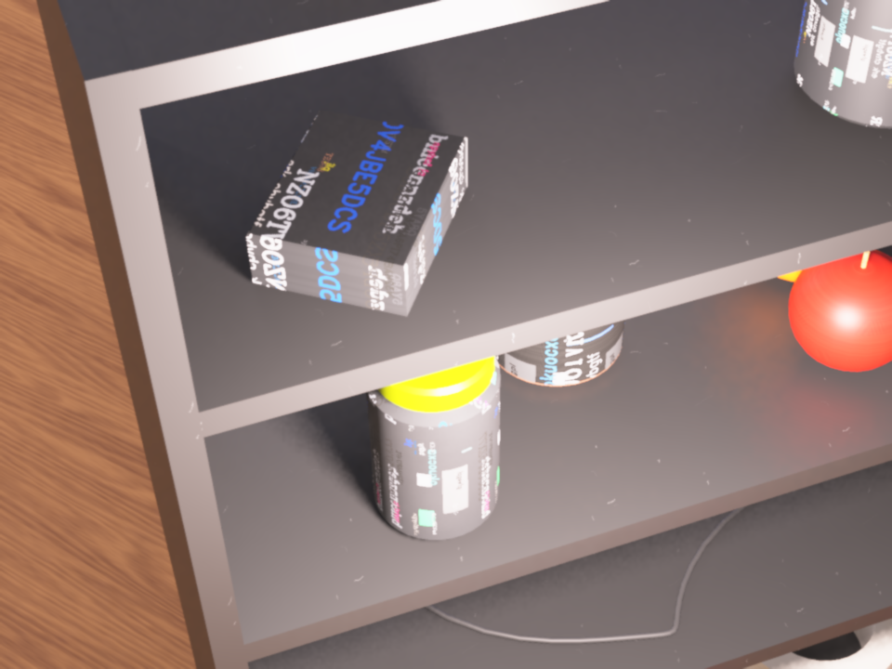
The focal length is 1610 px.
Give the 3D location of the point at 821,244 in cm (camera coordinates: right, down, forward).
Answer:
(15.9, -3.8, 67.9)

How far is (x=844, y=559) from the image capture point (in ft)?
3.15

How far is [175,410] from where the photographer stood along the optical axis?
2.005ft

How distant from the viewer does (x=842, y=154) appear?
71.5cm

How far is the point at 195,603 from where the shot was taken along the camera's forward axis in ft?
2.52

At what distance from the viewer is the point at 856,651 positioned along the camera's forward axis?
1103 mm

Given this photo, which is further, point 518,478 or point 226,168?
point 518,478

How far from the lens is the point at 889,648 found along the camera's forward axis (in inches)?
41.28

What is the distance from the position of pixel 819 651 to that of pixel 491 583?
417 mm

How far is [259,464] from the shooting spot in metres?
0.81

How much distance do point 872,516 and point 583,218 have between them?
38.8cm

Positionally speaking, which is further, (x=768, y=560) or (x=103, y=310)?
(x=103, y=310)

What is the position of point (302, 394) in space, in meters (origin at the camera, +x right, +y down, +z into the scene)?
(-0.056, 0.023, 0.631)

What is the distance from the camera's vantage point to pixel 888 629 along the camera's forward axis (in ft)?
3.47

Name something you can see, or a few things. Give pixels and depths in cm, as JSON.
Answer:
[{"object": "box", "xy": [360, 212], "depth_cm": 65.2}]

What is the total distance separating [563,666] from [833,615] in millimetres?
161

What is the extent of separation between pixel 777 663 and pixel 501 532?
346 mm

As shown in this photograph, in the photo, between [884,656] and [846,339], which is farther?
[884,656]
